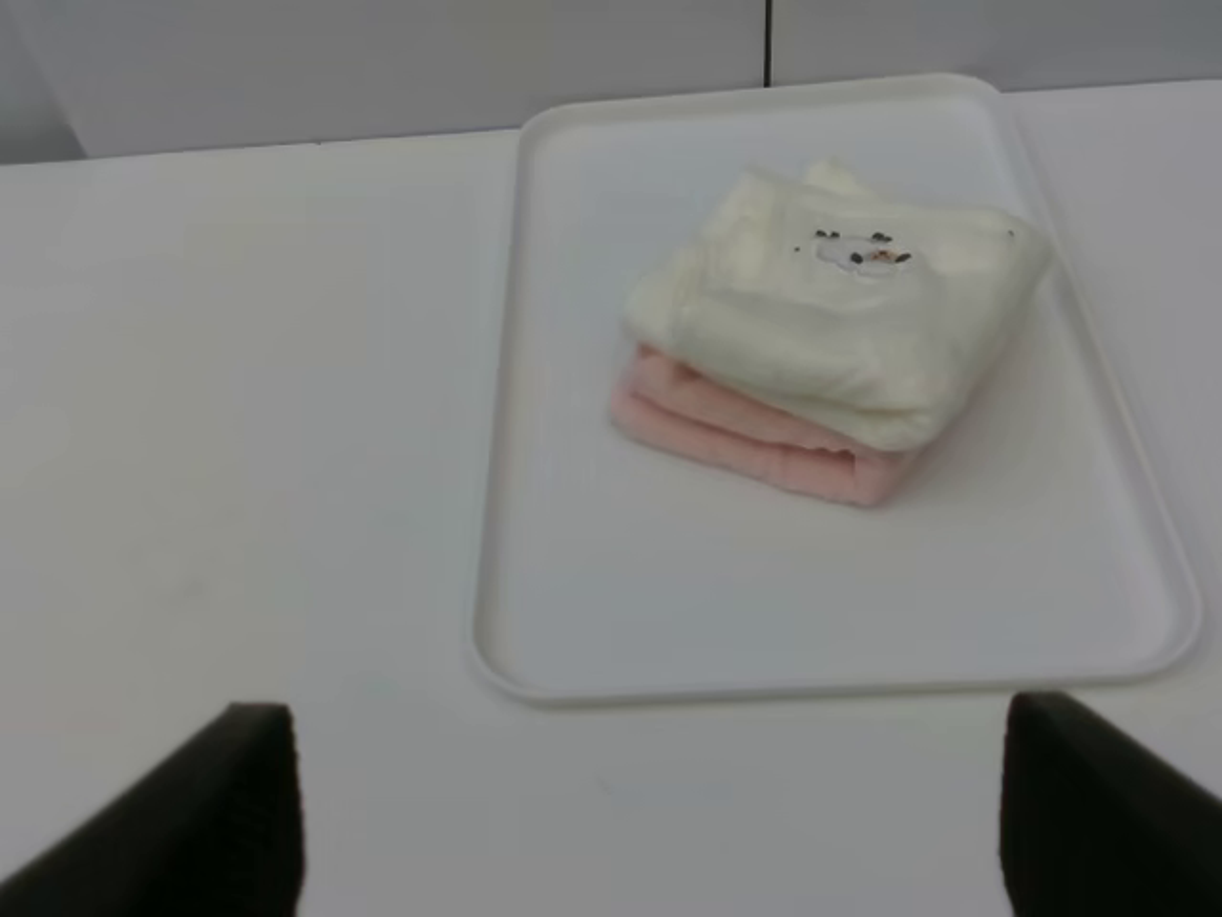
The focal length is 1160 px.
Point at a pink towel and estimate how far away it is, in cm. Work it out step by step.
Pixel: (736, 430)
Edge pixels: (618, 384), (889, 494)
Apparent size = sqrt((889 - 618)^2 + (494 - 384)^2) = 292 px
Real size ≈ 12.0 cm
Distance from the camera = focal length * real size / apparent size = 1160 * 12.0 / 292 = 47.7 cm
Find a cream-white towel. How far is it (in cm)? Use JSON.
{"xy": [841, 295], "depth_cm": 44.5}
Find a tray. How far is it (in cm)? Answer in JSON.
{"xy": [556, 629], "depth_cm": 43.6}
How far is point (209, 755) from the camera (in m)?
0.103
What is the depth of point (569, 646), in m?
0.431
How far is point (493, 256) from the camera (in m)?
0.577
